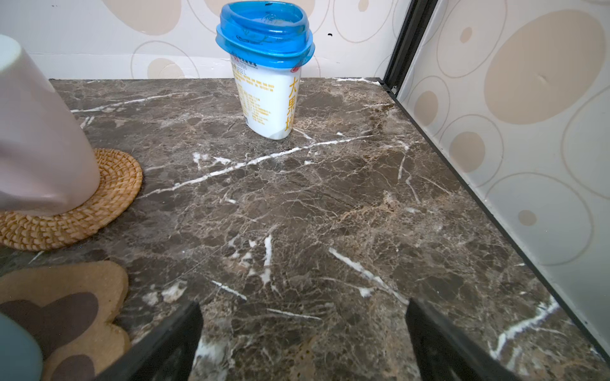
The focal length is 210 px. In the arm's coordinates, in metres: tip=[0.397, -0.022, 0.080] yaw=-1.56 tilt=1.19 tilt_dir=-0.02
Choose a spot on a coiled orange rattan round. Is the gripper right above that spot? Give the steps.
Coiled orange rattan round: at (112, 185)
Spot straight below the gripper: (296, 340)
Offset right in the image ≈ -0.179 m
Offset up in the image ≈ 0.109 m
Image right, in the arm's axes = (cos(yaw), sin(yaw)) = (cos(-1.56), sin(-1.56)) = (0.011, -1.000)
Image up, in the arm's axes = (-sin(yaw), cos(yaw)) = (1.000, 0.011)
Move = offset right * image right + offset up * image up = -0.179 * (0.011, -1.000) + 0.109 * (1.000, 0.011) = (0.107, 0.180) m
Target = tip + move = (0.397, -0.022) + (0.107, 0.180) = (0.504, 0.158) m
Distance to move = sqrt(0.107^2 + 0.180^2) = 0.209 m
Lined up (within 0.02 m)? 0.209 >= 0.02, so no
